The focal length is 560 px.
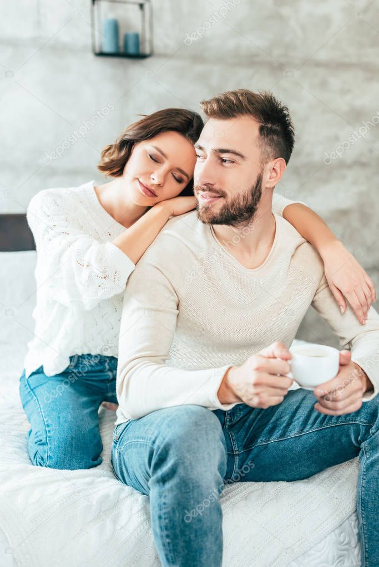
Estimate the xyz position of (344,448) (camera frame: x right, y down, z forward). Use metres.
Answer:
(0.35, 0.37, 1.25)

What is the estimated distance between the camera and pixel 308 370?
3.37 ft

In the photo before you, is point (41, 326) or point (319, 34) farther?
point (319, 34)

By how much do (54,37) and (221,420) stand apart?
1885 millimetres

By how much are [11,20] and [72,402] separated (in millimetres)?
1716

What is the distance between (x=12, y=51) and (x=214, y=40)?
0.95 metres

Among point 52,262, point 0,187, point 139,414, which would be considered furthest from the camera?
point 0,187

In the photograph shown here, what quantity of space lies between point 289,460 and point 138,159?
0.88m

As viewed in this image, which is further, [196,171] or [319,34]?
[319,34]

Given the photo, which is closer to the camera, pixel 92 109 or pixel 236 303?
pixel 236 303

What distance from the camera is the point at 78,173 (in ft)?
8.38

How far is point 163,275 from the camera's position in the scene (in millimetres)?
1344

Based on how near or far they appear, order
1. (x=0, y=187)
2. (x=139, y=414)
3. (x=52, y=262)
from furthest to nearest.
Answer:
(x=0, y=187) → (x=52, y=262) → (x=139, y=414)

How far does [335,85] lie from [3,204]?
1793 mm

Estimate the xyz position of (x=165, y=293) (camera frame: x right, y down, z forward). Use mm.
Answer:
(-58, 24, 1321)

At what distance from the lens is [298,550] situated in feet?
3.82

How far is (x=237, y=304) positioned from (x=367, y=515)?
1.81ft

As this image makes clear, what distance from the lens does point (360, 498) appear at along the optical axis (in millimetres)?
1219

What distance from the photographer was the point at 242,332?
1.38 meters

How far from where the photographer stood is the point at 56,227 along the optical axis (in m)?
1.48

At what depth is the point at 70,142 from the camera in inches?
98.9

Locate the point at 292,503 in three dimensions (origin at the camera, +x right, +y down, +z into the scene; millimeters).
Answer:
(225, 480, 1209)

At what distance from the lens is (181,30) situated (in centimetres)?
260
